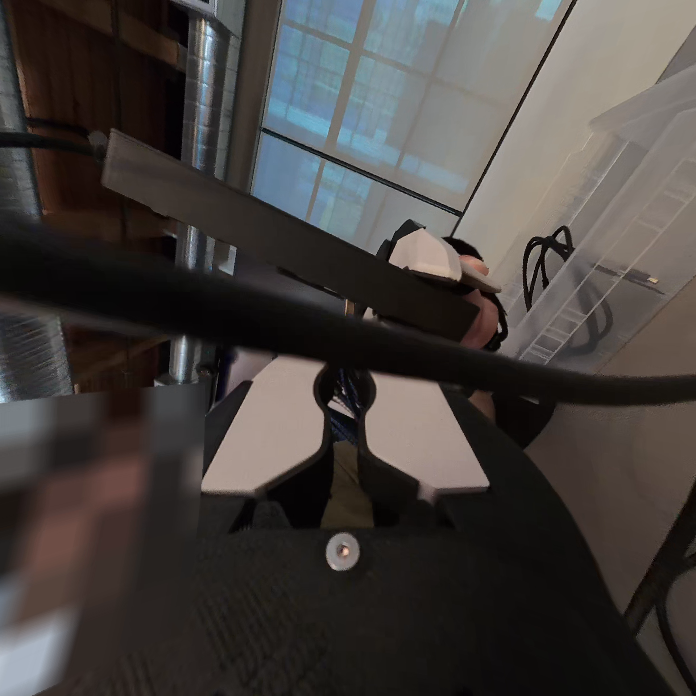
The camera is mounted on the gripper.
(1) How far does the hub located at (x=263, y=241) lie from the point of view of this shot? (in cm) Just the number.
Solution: 12.3
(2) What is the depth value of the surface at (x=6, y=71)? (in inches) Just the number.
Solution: 45.9
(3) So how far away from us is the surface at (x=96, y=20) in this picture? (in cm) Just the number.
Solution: 164.6
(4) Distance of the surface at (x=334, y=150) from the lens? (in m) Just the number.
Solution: 2.664
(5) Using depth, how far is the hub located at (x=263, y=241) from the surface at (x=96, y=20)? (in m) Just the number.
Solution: 2.735
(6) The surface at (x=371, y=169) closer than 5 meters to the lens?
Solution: yes
